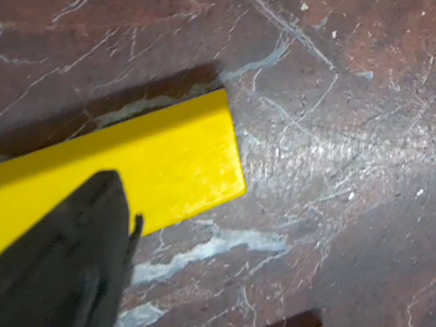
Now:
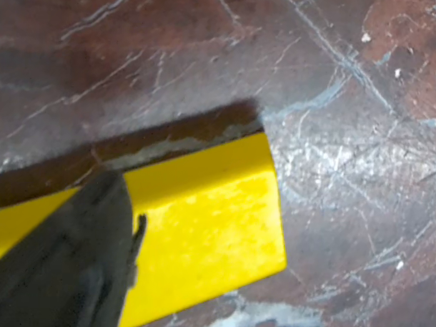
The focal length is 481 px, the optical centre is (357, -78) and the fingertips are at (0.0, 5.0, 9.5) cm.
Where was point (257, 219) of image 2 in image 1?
[219, 153]
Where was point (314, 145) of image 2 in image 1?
[267, 98]
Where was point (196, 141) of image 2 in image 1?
[168, 99]
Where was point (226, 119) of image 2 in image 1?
[191, 80]
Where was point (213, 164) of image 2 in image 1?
[181, 113]
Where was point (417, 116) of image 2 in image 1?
[354, 70]
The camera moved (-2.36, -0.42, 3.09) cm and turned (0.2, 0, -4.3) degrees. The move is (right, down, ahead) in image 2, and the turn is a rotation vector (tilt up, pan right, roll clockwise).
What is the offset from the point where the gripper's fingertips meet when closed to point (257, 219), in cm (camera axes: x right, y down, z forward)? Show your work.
Same point in image 1: (219, 153)
Lens distortion: small
Without the rotation = (219, 153) rotated by (-0.2, 0, 4.3) degrees = (202, 144)
Parallax in y = 144 - 219 = -75 px
Pixels from centre = 144 - (-78) = 222 px
Depth = (focal length * move down - pixels from centre * move ahead) / parallax = (481 * (-0.42) - 222 * 3.09) / (-75) = (-202.02 - 685.98) / (-75) = -888 / (-75) = 11.8 cm
Right of the camera ≈ -2.4 cm
Down from the camera ≈ 6.8 cm
From the fingertips = (right, down, depth) - fingertips = (-2.4, 6.8, 11.8) - (0.0, 5.0, 9.5) = (-2.4, 1.8, 2.3) cm
Between the fingers? no
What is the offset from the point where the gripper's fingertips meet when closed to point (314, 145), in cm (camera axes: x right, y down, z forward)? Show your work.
Same point in image 1: (267, 98)
Lens distortion: small
Without the rotation = (267, 98) rotated by (-0.2, 0, 4.3) degrees = (254, 93)
Parallax in x = 254 - 314 = -60 px
Pixels from centre = 254 - 357 = -103 px
Depth = (focal length * move right - pixels from centre * move ahead) / parallax = (481 * (-2.36) - (-103) * 3.09) / (-60) = (-1135.16 - (-318.27)) / (-60) = -816.89 / (-60) = 13.6 cm
Right of the camera ≈ -1.2 cm
Down from the camera ≈ 6.0 cm
From the fingertips = (right, down, depth) - fingertips = (-1.2, 6.0, 13.6) - (0.0, 5.0, 9.5) = (-1.2, 1.0, 4.1) cm
Between the fingers? no
